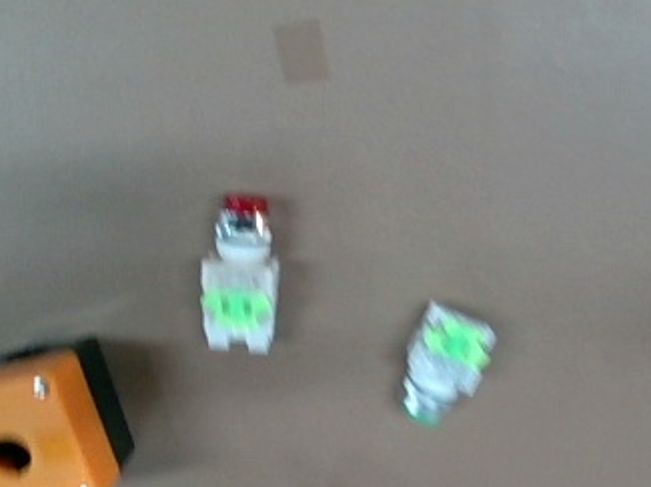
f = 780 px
Find a red button. Give the pixel, then the depth in millimetres. Answer: (x=245, y=205), 419 millimetres
At which pixel can you see an orange box, and how far away, in millimetres? Answer: (x=23, y=437), 405 millimetres
Depth to the surface at (x=373, y=465), please. Give it in millimetres. Answer: Its depth is about 463 millimetres.
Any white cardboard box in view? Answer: no
